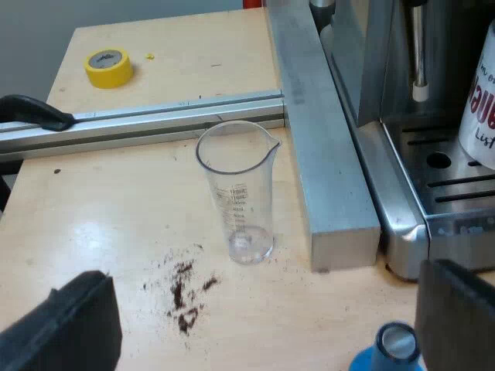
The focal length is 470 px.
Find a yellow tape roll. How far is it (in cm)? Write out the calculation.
Location: (109, 69)
Opposite edges: (88, 75), (129, 62)
Size in the image = sqrt((129 - 88)^2 + (75 - 62)^2) = 43 px
True size: about 5.4 cm
Depth = focal length * true size / size in the image = 470 * 5.4 / 43 = 59.0 cm
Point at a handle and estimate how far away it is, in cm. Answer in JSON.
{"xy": [18, 107], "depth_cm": 52.0}
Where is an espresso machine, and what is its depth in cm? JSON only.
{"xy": [403, 57], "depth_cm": 37.9}
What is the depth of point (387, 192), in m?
0.365
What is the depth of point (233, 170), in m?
0.369
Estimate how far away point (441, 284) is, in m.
0.103
